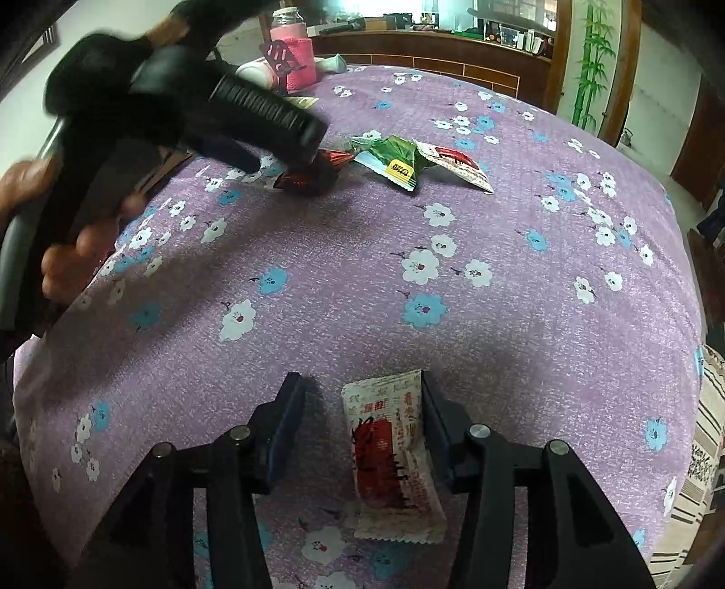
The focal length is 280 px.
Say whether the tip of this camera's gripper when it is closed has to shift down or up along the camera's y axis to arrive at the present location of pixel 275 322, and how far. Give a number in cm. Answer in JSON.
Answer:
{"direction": "up", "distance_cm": 2.7}

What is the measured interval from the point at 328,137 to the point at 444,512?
325mm

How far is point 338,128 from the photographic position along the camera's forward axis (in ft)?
0.886

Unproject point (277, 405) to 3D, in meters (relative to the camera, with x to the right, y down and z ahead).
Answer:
(-0.030, 0.036, 0.094)

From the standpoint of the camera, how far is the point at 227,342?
0.144 meters

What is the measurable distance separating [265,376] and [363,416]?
5.5cm

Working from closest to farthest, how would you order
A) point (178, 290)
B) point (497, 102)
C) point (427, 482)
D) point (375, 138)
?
point (427, 482) < point (178, 290) < point (375, 138) < point (497, 102)

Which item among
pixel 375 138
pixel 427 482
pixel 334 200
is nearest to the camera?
pixel 427 482

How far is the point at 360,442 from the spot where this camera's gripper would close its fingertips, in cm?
3.1

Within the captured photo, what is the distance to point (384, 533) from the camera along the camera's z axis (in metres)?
0.087

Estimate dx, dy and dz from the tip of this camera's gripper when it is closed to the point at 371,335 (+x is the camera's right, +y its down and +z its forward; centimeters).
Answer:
(0.5, -2.2, 1.1)

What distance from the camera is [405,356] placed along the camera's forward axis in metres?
0.132

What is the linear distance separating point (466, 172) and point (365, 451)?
0.642 feet

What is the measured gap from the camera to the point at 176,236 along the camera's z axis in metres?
0.201

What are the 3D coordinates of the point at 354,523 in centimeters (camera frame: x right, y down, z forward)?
(-0.2, 9.3, 9.2)

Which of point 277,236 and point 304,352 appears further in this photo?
point 277,236

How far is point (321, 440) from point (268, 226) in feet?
0.491

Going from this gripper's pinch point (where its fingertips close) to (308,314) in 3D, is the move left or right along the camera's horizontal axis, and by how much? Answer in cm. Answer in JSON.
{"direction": "left", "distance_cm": 2.8}

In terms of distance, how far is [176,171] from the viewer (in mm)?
278

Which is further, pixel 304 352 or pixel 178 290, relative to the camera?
pixel 178 290

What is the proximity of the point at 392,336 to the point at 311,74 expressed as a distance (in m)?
0.531

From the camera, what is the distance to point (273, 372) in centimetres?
13.4

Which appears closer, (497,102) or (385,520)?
(385,520)

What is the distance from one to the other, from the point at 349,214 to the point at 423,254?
0.202 feet

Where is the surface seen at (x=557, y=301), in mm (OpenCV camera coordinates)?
(119, -3, 137)

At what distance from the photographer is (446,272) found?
15.6 centimetres

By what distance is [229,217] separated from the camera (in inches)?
8.02
